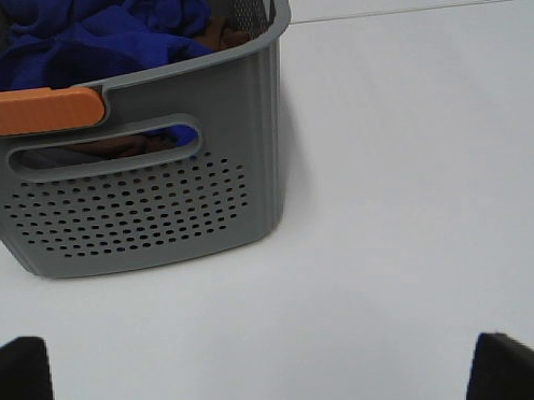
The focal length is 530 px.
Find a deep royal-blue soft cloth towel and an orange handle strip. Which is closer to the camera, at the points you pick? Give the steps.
Deep royal-blue soft cloth towel: at (100, 36), depth ≈ 53.6 cm
Orange handle strip: at (11, 112), depth ≈ 29.8 cm
Comparison: 29.8 < 53.6
Closer to the camera: orange handle strip
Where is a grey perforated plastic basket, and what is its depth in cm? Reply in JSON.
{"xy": [144, 204], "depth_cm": 38.7}
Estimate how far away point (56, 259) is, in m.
0.425
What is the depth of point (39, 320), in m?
0.429
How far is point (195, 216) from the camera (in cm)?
41.1
